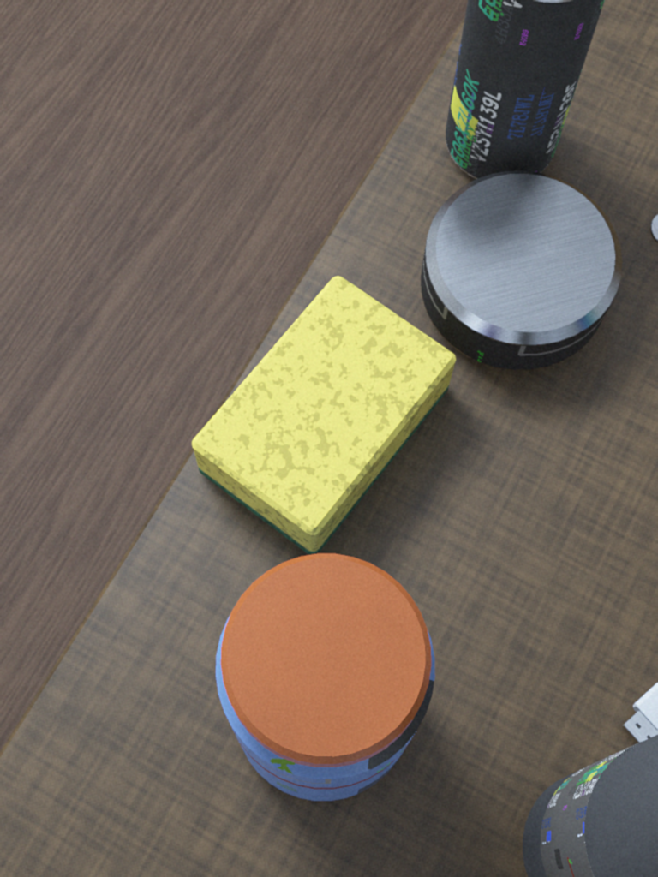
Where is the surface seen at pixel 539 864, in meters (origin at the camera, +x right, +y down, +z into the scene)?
(0.076, 0.153, 0.440)

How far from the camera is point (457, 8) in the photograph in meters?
1.401

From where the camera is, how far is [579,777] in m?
0.412

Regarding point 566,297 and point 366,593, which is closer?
point 366,593

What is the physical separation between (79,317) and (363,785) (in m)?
0.896

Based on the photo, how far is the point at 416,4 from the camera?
1402mm

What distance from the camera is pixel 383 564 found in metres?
0.511

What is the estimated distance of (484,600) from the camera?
0.506 meters

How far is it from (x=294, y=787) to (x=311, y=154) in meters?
0.998

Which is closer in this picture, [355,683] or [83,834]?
[355,683]

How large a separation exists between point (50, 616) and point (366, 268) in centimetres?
69.8

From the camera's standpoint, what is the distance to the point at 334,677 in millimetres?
372

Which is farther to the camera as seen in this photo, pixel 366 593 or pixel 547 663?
pixel 547 663

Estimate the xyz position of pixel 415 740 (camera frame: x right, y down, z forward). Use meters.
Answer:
(0.035, 0.120, 0.486)

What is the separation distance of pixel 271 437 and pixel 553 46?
0.190 meters

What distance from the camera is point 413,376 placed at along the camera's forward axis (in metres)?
0.503

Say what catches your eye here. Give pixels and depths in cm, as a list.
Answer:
- jar (325, 675): 37.2 cm

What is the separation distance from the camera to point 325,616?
14.90 inches
